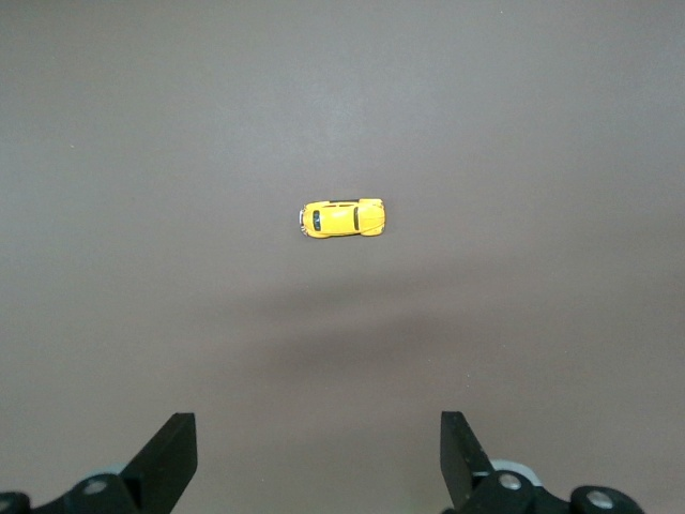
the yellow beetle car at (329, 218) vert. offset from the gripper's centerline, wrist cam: 0.084m up
